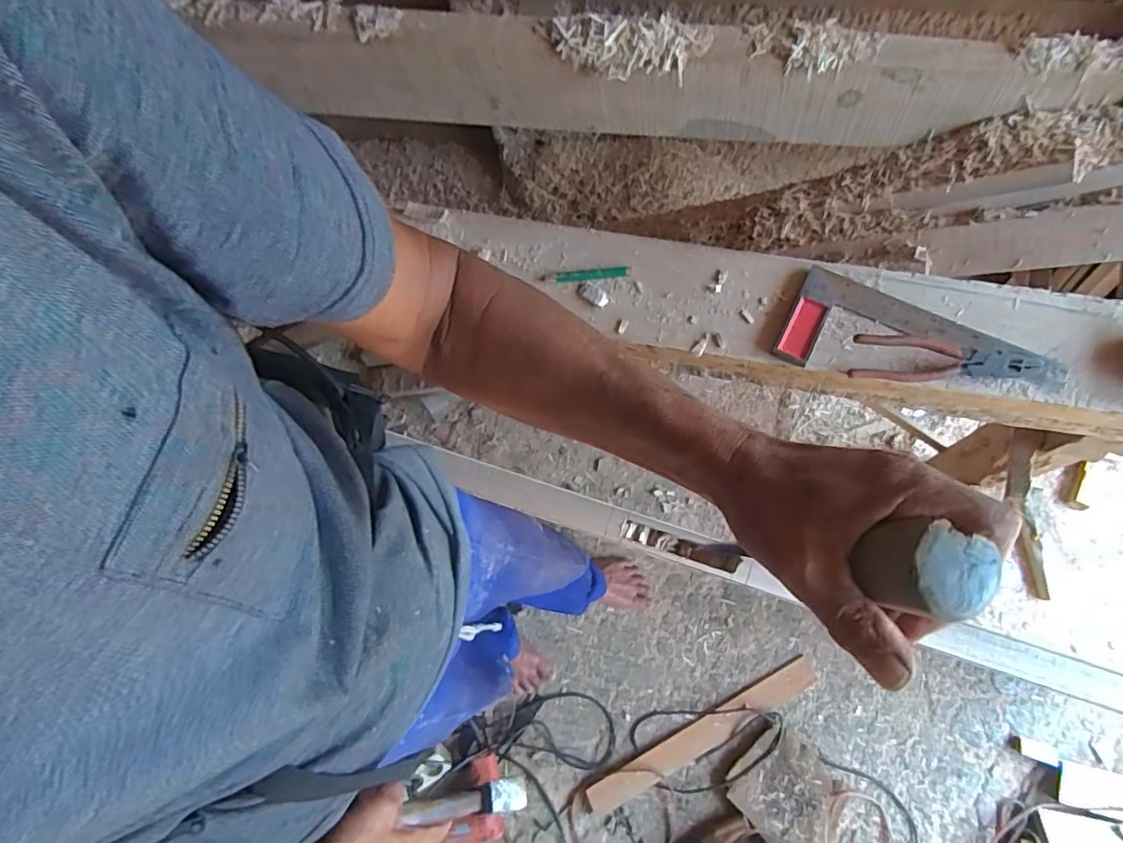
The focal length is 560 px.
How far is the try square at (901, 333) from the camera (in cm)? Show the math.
Endpoints: (800, 286), (1057, 388)
Physical size ≈ 30.7 cm
Apparent size = sqrt((1057 - 800)^2 + (388 - 286)^2) = 277 px
Distance from the camera = focal length * physical size / apparent size = 560 * 30.7 / 277 = 62.1 cm
